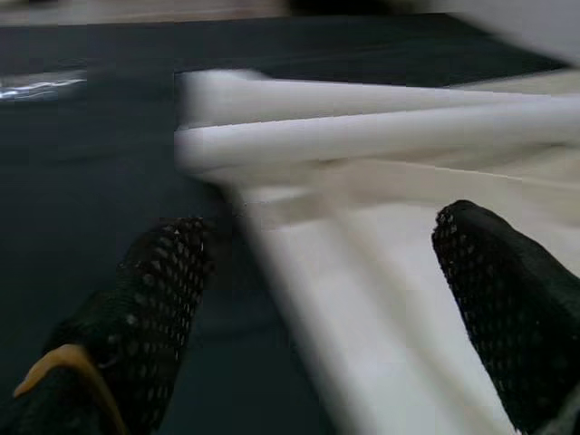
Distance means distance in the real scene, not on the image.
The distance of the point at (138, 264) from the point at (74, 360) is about 2.0 cm.
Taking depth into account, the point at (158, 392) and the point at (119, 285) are 2.0 cm apart.
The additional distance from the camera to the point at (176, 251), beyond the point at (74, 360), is 2.4 cm.
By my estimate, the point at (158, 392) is 6.4 cm from the camera.
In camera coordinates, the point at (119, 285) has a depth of 6.6 cm.
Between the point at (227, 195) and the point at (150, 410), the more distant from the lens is the point at (227, 195).
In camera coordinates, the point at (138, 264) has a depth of 7.0 cm.
